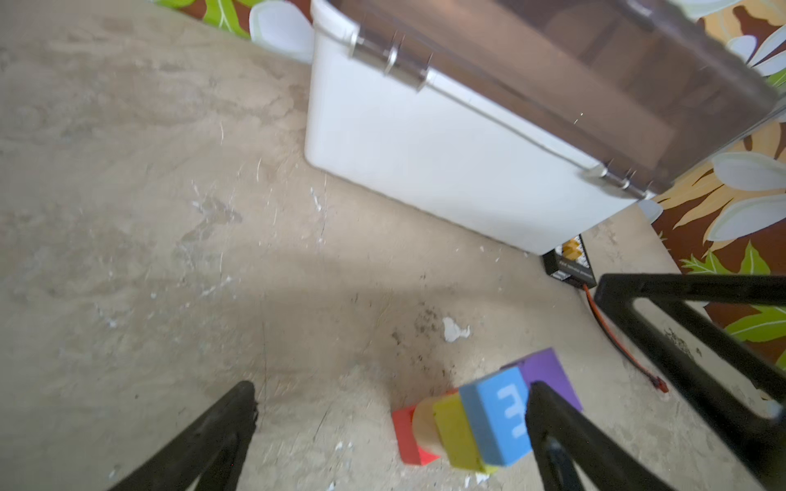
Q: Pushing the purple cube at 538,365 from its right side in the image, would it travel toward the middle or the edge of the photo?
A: the middle
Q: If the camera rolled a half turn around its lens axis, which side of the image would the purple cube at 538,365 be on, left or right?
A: left
